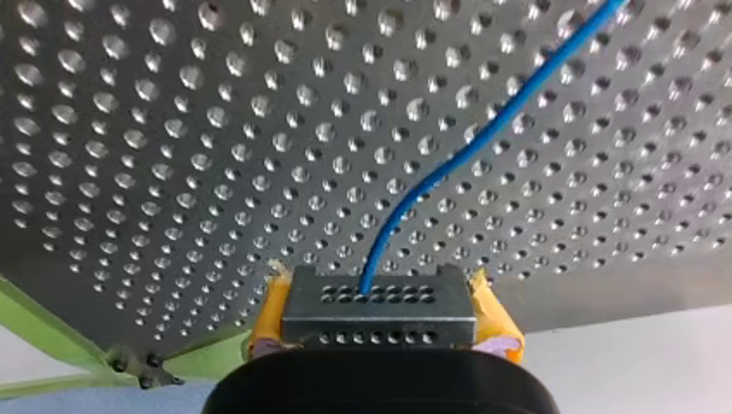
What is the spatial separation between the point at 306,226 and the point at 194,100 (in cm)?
8.5

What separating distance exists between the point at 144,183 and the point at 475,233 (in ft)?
0.539

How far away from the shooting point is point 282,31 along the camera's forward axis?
18.8 centimetres

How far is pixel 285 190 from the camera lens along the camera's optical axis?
0.247 m

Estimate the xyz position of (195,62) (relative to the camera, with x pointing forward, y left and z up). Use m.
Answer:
(0.198, 0.065, 0.060)

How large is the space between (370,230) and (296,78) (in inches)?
3.68

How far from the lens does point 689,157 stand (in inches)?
9.03

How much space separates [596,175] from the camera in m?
0.237

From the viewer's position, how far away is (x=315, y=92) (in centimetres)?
20.7

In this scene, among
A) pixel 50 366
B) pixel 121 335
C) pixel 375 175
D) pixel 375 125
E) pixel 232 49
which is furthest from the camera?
pixel 50 366

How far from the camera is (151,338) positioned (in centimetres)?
35.4

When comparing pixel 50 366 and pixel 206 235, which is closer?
pixel 206 235

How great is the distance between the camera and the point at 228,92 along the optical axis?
207 millimetres

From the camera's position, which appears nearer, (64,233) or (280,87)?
(280,87)

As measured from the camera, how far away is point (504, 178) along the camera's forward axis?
0.795 ft

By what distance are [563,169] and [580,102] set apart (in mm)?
36

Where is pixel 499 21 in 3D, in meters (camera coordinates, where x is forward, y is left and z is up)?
(0.184, -0.046, 0.071)

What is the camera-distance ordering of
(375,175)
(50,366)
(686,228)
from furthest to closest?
1. (50,366)
2. (686,228)
3. (375,175)

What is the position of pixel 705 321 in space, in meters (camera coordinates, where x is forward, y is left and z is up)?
(0.332, -0.215, -0.064)

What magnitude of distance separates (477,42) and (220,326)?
0.245m

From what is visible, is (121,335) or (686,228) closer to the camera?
(686,228)

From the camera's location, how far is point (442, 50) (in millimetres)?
192

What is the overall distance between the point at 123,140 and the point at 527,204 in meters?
0.187
